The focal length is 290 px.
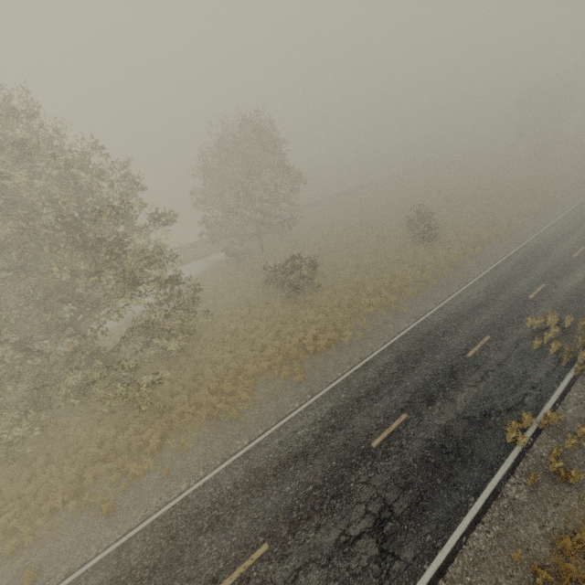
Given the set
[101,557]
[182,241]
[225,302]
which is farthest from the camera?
[182,241]

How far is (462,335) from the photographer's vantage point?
659 inches

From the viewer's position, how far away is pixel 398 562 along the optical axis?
895cm

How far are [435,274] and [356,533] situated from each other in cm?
1927

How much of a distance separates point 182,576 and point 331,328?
13502 millimetres

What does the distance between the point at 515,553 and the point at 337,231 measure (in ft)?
103

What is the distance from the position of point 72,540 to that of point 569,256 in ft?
110

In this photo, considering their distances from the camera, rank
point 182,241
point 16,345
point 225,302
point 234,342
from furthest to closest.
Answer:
point 182,241
point 225,302
point 234,342
point 16,345

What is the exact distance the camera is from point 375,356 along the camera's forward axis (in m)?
16.6

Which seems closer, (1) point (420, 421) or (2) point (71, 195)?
(2) point (71, 195)

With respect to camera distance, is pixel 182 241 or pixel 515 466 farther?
pixel 182 241

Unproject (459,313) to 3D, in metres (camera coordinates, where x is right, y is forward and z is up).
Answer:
(10.56, 18.52, -1.36)

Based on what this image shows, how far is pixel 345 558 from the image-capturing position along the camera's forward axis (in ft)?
30.1

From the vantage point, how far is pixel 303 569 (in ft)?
29.9

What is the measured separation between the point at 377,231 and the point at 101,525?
31604 mm

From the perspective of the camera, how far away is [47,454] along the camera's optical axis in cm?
1492

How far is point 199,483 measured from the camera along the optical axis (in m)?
12.1

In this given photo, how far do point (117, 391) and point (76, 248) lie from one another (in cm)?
633

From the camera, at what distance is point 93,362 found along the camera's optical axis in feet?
45.3

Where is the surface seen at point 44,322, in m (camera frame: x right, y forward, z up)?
(-11.79, 13.90, -1.41)

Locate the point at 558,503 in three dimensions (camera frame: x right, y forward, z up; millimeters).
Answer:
(8846, 9711, -6995)

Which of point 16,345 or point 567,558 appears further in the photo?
point 16,345
